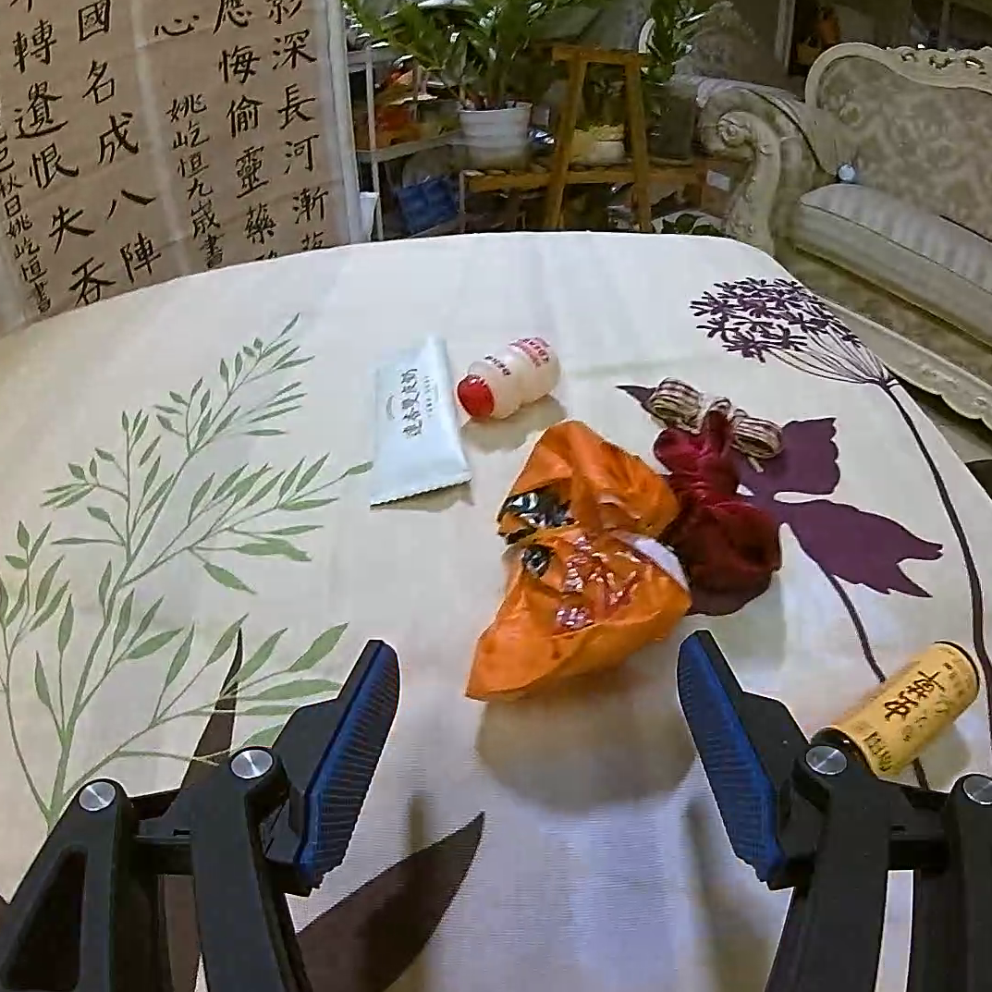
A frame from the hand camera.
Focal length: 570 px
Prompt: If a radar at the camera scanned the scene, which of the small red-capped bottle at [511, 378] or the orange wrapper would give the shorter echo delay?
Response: the orange wrapper

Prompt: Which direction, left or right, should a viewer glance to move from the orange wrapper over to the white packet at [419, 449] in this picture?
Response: left

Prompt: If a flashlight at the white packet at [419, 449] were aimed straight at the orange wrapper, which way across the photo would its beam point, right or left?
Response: right

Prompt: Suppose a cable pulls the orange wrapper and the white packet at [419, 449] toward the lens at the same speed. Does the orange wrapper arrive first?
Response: yes

